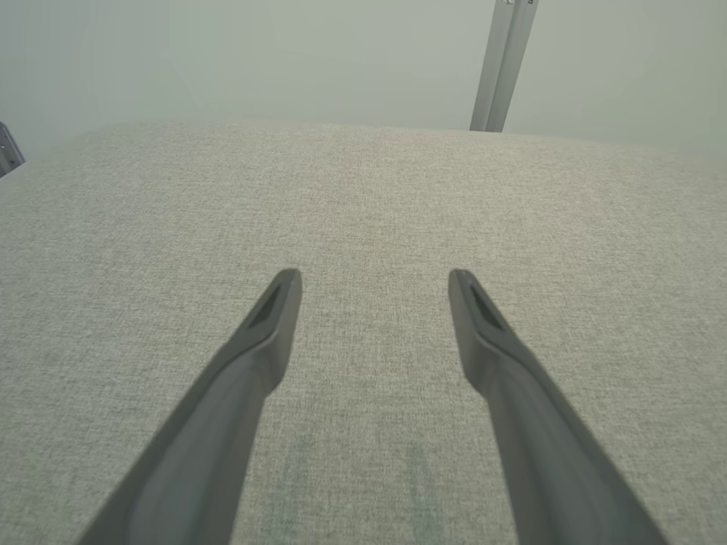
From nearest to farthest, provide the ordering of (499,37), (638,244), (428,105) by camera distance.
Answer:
(638,244) → (499,37) → (428,105)

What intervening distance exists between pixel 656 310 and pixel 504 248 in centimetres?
8.9

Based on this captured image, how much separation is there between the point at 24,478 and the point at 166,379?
0.201ft

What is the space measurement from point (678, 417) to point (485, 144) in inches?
11.24

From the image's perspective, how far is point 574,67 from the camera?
636mm

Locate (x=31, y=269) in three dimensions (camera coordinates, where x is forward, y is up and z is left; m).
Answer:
(0.218, 0.002, 0.202)

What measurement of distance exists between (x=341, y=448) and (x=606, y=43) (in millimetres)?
777

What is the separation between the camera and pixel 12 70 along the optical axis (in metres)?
0.655

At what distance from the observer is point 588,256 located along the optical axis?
0.235 meters

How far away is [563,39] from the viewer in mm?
606

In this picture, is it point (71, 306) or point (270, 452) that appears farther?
point (71, 306)

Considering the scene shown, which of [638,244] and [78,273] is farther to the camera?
[638,244]

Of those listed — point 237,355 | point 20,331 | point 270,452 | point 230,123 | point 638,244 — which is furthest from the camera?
point 230,123

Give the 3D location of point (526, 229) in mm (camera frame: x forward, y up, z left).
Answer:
(253, 30, -112)

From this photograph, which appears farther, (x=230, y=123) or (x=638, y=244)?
(x=230, y=123)

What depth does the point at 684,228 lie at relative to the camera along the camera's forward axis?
0.858 feet

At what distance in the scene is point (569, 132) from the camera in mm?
715

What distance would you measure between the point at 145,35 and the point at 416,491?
79.5 centimetres

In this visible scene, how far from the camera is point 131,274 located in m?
0.215

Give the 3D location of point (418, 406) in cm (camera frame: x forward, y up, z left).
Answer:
(16.5, -5.9, -2.4)

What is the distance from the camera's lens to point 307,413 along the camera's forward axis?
6.38 inches

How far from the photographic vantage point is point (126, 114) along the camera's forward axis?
708mm

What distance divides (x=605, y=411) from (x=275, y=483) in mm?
146
